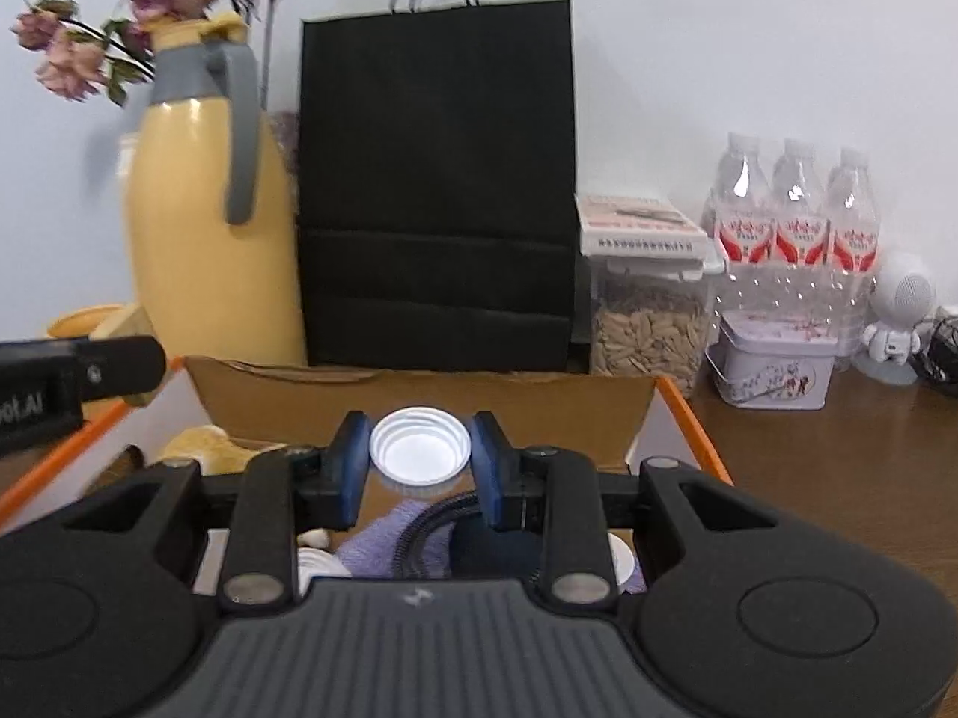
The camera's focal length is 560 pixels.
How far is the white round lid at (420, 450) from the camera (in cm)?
13.3
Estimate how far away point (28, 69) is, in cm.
71.8
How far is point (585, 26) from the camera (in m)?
0.486
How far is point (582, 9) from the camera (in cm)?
48.1
